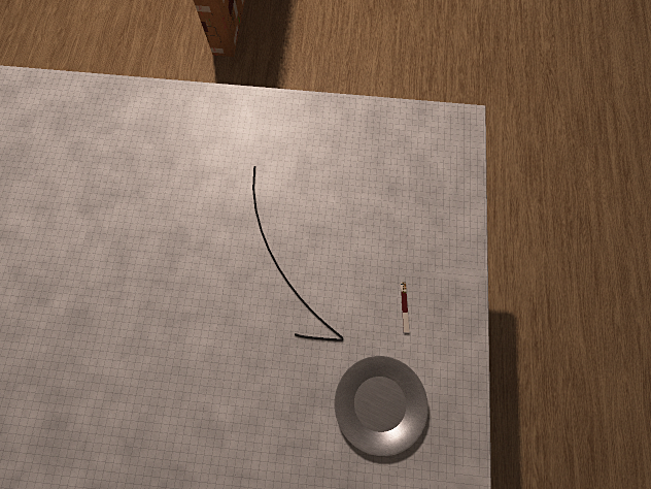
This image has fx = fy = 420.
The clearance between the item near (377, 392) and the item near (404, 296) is 5.4 cm.
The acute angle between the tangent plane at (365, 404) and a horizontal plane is 0 degrees.
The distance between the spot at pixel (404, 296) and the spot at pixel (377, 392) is 18.8 cm.
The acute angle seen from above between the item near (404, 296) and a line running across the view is 89 degrees.
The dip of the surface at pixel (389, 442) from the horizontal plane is 21 degrees.
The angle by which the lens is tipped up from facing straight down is 16 degrees.
